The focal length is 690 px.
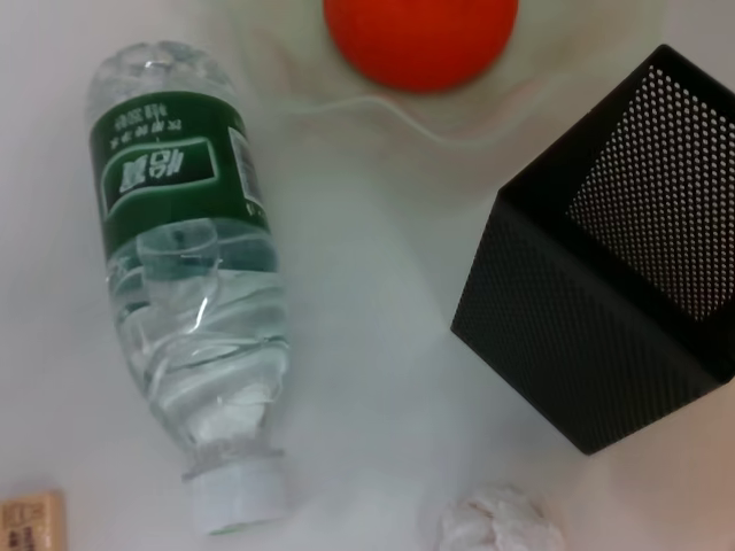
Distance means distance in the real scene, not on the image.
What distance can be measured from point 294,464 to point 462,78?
0.595ft

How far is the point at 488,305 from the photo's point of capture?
0.23 m

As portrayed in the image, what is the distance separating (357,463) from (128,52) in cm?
17.8

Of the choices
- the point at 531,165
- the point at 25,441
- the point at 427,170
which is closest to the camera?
the point at 531,165

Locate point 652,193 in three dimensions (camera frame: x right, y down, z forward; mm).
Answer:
(96, -29, 241)

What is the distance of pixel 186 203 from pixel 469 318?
0.11 meters

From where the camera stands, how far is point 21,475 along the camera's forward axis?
0.26 metres

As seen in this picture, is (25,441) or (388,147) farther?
(388,147)

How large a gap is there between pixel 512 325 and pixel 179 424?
11.2 centimetres

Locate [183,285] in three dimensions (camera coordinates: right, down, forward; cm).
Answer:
(-6.3, 0.3, 22.8)

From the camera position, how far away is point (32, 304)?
286 mm

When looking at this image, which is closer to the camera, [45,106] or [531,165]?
[531,165]

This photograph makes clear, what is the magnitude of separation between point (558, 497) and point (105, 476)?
0.548 ft

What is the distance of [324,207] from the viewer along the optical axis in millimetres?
304

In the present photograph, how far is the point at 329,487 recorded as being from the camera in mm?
258

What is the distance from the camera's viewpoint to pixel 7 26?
1.121 ft

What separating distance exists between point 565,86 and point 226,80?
156 millimetres

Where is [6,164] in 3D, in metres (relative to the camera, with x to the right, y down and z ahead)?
(-0.164, -0.050, 0.312)

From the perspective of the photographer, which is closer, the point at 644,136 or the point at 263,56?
the point at 644,136

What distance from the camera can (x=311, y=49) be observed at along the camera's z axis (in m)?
0.33

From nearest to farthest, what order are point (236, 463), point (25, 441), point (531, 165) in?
point (531, 165)
point (236, 463)
point (25, 441)

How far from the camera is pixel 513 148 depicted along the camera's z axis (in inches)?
12.40

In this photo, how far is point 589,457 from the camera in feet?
0.86
